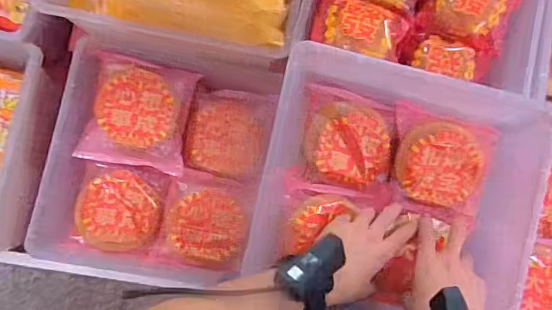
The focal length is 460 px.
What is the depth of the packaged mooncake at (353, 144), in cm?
57.1
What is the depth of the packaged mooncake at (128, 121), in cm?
62.0
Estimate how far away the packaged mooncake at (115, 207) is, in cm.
62.3
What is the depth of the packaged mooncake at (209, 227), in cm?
63.4
